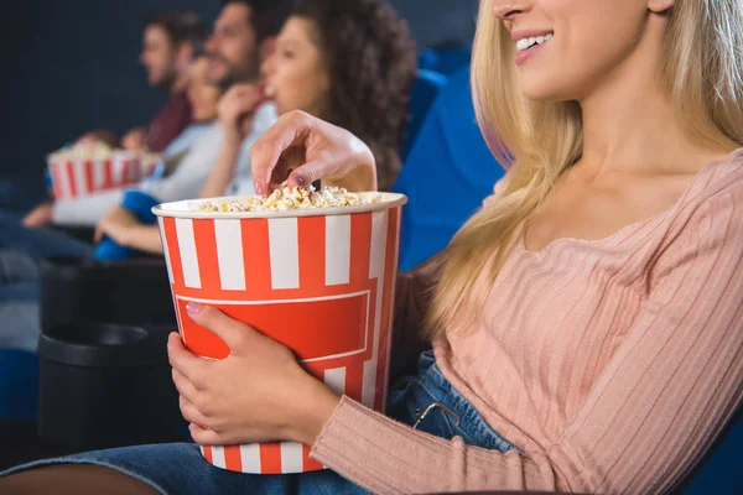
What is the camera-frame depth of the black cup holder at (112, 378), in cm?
117.1
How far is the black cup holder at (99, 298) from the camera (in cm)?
162.0
